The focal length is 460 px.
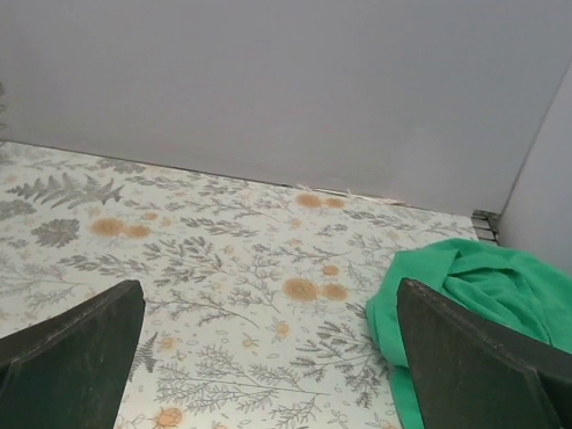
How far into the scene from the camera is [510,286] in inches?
17.31

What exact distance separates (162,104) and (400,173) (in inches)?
15.27

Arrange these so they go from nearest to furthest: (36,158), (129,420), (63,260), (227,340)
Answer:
(129,420), (227,340), (63,260), (36,158)

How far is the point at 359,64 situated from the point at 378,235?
24.1 cm

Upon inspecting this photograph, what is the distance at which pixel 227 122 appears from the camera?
71.5cm

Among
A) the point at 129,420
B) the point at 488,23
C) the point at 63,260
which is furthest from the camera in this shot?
the point at 488,23

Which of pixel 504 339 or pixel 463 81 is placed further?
pixel 463 81

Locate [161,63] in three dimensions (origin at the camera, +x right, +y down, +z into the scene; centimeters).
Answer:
(-18.5, -22.4, 67.8)

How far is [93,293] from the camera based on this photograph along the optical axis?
1.564 ft

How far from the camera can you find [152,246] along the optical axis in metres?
0.555

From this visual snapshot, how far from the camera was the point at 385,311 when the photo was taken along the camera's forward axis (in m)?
0.453

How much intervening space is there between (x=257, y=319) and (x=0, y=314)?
0.842 feet

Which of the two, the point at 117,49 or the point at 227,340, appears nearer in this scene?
the point at 227,340

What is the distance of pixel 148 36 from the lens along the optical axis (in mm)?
660

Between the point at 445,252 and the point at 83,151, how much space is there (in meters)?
0.608

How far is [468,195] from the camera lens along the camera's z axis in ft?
2.391

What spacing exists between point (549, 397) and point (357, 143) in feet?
2.165

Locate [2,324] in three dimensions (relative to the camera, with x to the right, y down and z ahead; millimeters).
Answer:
(-275, 106, 428)

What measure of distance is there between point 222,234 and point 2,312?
0.862 ft

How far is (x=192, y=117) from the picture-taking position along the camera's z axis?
71.8 centimetres

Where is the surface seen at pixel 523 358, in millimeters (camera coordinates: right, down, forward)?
(43, 26, 81)

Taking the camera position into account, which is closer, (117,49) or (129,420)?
(129,420)

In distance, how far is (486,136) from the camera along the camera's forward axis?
67.6cm
